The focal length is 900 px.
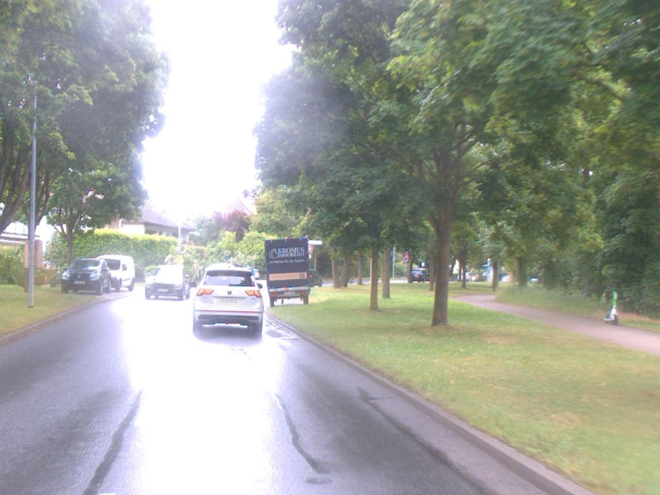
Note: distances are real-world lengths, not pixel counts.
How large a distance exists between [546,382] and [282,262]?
26.8m

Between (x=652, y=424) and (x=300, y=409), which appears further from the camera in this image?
(x=300, y=409)

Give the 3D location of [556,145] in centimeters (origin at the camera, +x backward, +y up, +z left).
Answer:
(-2022, 215, -501)

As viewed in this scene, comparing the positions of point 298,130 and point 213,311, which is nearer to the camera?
point 213,311

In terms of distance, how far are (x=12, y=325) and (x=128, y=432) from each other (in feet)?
43.5

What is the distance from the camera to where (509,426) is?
8.41 metres

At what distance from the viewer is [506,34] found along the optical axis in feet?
29.4

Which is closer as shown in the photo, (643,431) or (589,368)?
(643,431)

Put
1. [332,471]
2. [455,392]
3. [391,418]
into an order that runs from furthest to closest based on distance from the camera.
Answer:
[455,392], [391,418], [332,471]

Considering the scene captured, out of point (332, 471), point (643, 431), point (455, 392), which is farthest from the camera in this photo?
point (455, 392)

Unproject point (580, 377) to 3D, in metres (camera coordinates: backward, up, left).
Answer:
(-12.53, -1.71, -3.46)

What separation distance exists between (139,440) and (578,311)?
99.7 ft

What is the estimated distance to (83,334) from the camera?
70.2 ft

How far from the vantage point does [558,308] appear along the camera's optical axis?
128 ft

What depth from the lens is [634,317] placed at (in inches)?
1213

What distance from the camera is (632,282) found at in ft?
110

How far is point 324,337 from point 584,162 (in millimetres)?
7504

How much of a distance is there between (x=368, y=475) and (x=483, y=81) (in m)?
5.56

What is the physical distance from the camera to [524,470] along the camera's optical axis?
7.15m

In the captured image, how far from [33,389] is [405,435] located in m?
5.53

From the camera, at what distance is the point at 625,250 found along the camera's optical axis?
33.4m

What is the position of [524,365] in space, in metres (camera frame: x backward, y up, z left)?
(-14.05, -1.75, -3.01)

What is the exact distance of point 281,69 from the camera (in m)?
21.3
